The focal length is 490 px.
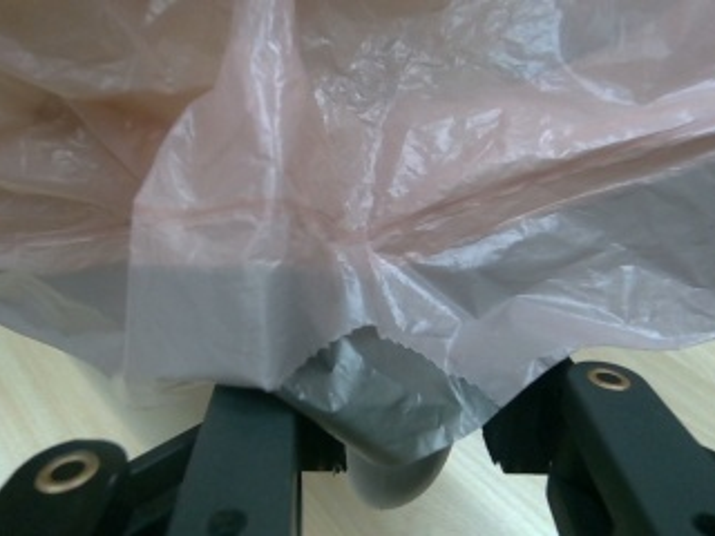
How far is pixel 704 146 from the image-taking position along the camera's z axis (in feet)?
0.24

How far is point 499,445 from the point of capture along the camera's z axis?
0.277ft

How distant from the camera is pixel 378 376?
0.07 m

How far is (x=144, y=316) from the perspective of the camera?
73 millimetres

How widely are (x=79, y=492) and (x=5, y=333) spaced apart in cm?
33.1

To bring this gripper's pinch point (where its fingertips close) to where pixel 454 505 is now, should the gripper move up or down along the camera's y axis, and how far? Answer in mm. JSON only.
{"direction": "down", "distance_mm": 127}

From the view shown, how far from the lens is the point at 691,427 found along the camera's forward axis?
316 millimetres

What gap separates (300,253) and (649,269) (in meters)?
0.06

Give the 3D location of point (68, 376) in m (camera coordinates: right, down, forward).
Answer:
(-0.180, 0.068, 0.303)

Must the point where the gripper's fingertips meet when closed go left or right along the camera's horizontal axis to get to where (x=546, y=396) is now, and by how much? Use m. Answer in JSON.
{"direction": "right", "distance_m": 0.021}

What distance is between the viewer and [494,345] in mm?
74

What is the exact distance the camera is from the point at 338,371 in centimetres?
7.0

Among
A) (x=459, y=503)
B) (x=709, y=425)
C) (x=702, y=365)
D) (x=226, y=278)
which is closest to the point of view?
(x=226, y=278)

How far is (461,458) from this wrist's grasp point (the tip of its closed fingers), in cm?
21.3

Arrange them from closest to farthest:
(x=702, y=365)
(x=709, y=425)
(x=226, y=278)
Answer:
(x=226, y=278) → (x=709, y=425) → (x=702, y=365)

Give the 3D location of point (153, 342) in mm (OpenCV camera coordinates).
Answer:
(-30, 11, 73)

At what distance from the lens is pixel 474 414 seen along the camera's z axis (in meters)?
0.07

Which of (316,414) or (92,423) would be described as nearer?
(316,414)

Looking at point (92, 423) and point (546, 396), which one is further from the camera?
point (92, 423)

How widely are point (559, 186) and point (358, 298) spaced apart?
1.43 inches

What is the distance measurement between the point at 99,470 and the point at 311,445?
30 mm

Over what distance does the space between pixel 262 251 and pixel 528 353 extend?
43 millimetres

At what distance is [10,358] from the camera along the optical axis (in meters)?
0.31

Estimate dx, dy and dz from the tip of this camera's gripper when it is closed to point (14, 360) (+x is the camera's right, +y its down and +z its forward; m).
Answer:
(-0.226, 0.052, 0.194)

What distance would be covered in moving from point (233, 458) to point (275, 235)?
0.03 meters

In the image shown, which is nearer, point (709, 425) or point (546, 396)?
point (546, 396)

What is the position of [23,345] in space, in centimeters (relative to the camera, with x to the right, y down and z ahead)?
(-21.6, 5.0, 31.4)
